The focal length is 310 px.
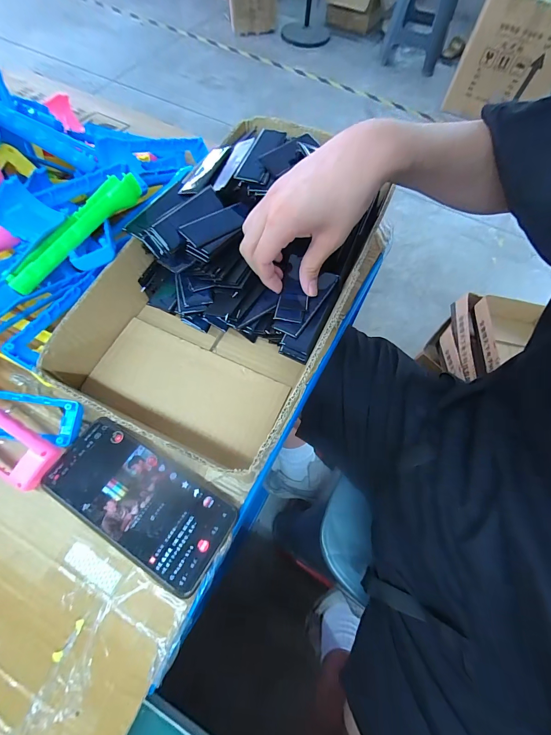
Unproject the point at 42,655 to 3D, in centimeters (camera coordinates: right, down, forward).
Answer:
(-18.3, 22.6, 24.6)

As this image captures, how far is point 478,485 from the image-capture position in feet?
1.032

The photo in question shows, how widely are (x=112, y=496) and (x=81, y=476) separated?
0.034 m

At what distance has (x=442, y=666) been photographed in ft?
1.138

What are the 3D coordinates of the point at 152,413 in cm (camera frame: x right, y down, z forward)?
(-12.2, 4.6, 31.3)

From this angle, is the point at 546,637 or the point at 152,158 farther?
the point at 152,158

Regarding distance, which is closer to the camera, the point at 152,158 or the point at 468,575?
the point at 468,575

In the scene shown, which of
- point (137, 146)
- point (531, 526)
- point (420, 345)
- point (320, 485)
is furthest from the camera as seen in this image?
point (420, 345)

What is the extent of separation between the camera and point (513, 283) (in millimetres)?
1622

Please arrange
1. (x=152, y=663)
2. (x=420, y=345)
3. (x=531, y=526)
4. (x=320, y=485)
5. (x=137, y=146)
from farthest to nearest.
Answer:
(x=420, y=345) > (x=320, y=485) > (x=137, y=146) > (x=531, y=526) > (x=152, y=663)

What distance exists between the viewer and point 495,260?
1.604 meters

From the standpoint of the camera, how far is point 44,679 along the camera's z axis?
0.800ft

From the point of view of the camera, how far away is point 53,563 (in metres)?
0.265

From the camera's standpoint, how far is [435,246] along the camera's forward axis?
1595 mm

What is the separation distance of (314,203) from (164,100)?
2.620 meters

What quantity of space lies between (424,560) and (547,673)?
117mm

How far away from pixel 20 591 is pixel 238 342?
0.288m

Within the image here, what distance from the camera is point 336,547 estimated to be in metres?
0.510

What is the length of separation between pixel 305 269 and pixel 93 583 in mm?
332

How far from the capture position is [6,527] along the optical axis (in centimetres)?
27.5

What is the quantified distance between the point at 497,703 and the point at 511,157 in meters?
0.526

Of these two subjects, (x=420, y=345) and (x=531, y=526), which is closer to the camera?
(x=531, y=526)

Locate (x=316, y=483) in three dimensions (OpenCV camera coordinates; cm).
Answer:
(9.4, 26.7, 72.8)
